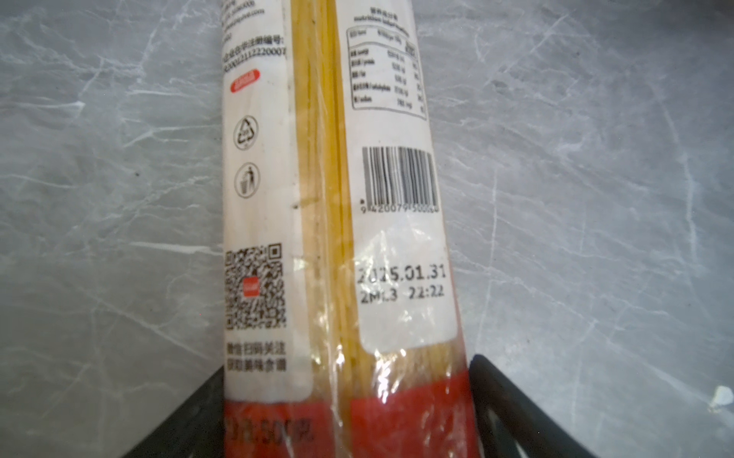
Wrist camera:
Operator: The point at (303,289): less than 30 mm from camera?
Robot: No.
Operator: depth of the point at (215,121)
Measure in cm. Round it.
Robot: About 12 cm.
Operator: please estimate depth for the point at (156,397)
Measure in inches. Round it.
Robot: About 4 in.
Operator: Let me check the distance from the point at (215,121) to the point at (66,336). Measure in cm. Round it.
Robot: About 10 cm.
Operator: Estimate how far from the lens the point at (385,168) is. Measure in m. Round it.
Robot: About 0.08 m.
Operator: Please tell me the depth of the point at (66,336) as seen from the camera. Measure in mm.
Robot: About 100 mm.
